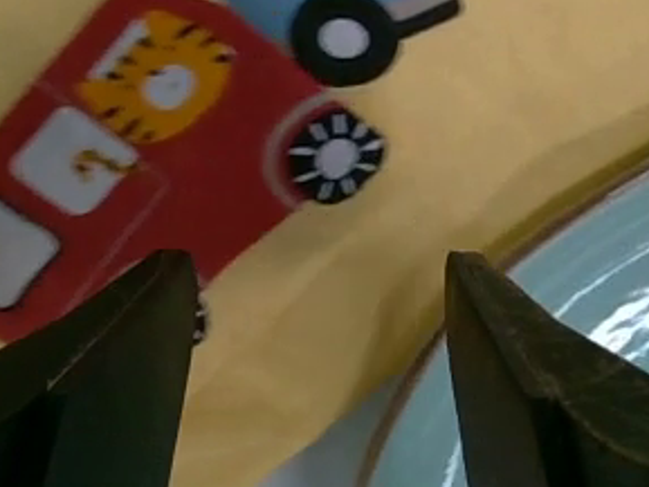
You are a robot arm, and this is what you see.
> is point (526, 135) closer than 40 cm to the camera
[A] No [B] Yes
[B] Yes
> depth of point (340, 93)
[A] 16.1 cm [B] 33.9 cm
[A] 16.1 cm
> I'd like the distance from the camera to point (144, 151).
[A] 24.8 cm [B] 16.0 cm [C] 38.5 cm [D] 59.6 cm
[B] 16.0 cm
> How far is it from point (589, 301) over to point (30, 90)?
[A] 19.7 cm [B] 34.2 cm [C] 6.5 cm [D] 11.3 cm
[D] 11.3 cm
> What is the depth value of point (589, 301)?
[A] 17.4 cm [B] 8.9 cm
[A] 17.4 cm
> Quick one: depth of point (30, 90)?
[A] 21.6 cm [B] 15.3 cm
[B] 15.3 cm
